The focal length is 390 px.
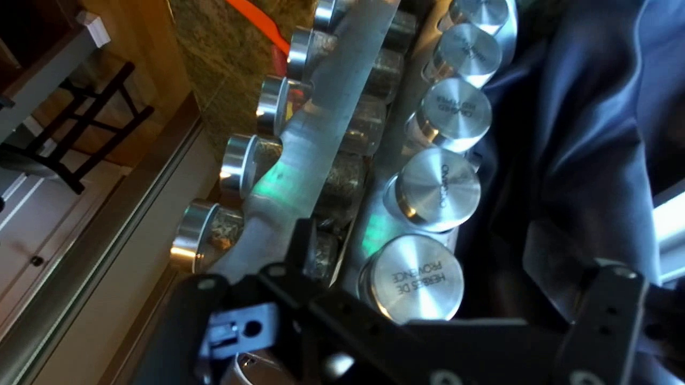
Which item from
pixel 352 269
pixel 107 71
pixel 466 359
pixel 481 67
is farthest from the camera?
pixel 107 71

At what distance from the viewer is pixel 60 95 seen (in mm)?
2474

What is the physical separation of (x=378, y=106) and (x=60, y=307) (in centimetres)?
71.9

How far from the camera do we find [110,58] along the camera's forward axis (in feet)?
7.50

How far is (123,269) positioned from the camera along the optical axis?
720 millimetres

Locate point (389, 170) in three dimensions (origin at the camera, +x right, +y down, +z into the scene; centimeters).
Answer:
(2.8, -1.5, 25.2)

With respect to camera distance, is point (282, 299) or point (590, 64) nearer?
point (282, 299)

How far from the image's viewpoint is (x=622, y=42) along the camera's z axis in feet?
1.00

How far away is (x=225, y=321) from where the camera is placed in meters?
0.11

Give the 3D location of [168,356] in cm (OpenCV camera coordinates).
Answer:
(-3.7, 3.5, 8.3)

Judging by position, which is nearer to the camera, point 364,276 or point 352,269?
point 364,276

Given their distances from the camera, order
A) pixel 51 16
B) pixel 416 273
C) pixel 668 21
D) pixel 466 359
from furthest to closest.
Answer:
pixel 51 16
pixel 668 21
pixel 416 273
pixel 466 359

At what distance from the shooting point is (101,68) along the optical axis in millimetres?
2366

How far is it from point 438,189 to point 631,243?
201mm

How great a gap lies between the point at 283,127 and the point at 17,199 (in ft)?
13.30

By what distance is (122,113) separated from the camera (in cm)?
256.4

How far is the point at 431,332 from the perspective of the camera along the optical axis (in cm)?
9.3

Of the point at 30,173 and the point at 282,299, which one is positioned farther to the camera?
the point at 30,173

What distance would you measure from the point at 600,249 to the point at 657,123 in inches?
6.69

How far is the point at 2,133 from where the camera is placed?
5.719 feet

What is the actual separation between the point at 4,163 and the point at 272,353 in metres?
2.56

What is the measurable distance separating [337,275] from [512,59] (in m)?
0.28

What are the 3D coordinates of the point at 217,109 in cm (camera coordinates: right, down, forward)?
(-21.3, -14.0, 64.9)
